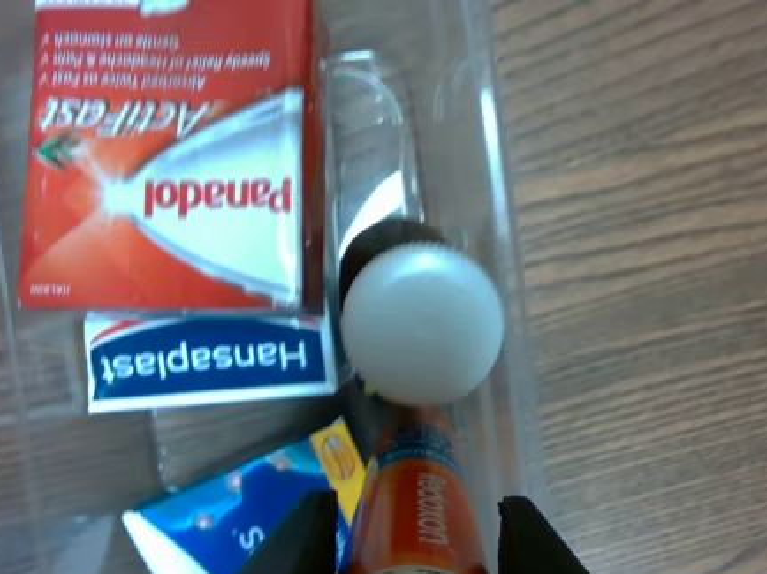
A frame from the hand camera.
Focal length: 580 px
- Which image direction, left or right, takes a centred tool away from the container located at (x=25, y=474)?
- right
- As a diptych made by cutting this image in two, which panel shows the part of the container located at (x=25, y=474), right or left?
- left
